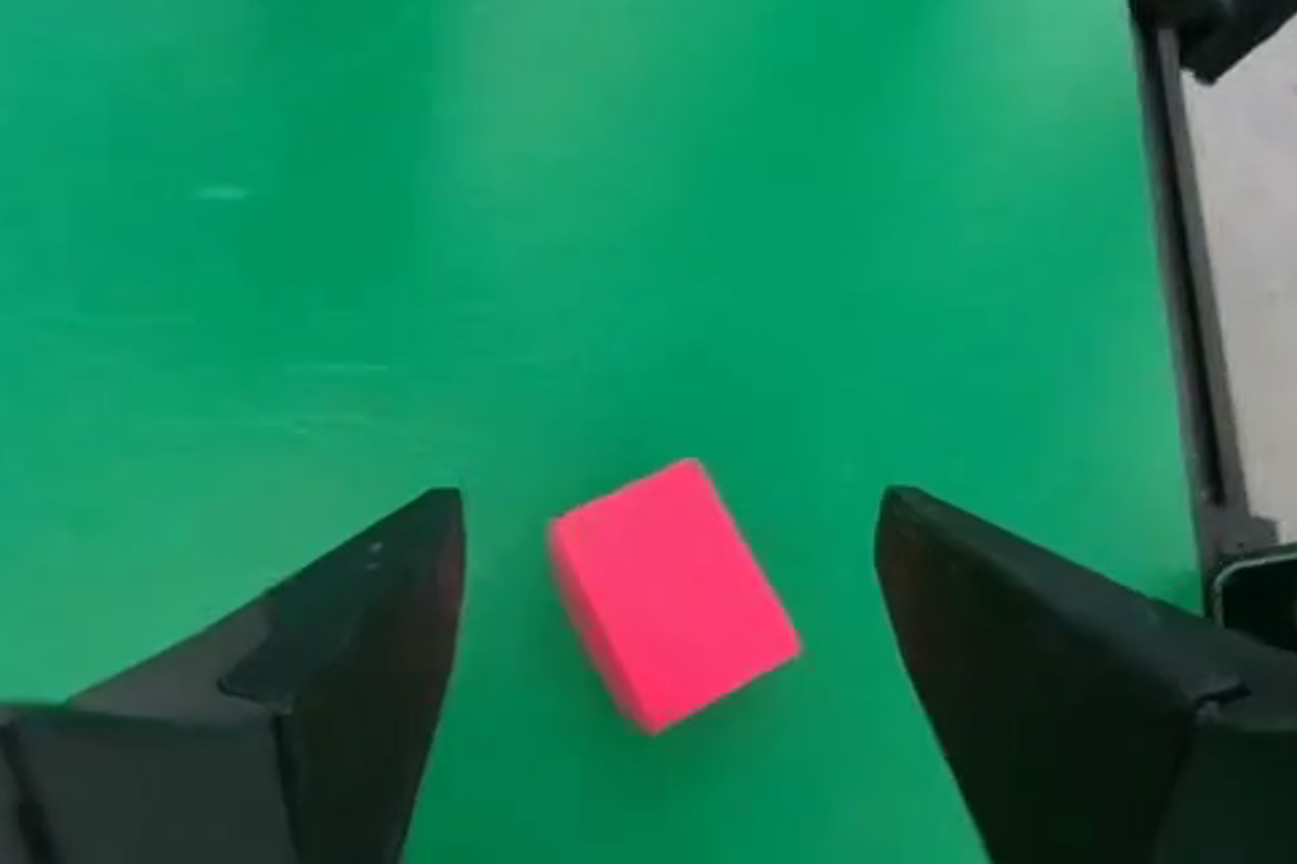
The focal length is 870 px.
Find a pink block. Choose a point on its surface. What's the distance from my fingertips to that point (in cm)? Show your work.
Where the fingertips would meet: at (668, 543), depth ≈ 11.0 cm
Pink block: at (675, 595), depth ≈ 14.7 cm
Ahead = object depth − fingertip depth = 14.7 − 11.0 = 3.7 cm
Right of the fingertips ≈ 0.5 cm
Down from the fingertips ≈ 1.6 cm
Total distance = √(ahead² + right² + down²) = √(3.7² + 0.5² + 1.6²) = 4.1 cm
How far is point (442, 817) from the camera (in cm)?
15.0
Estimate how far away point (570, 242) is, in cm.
20.0
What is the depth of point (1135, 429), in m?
0.201
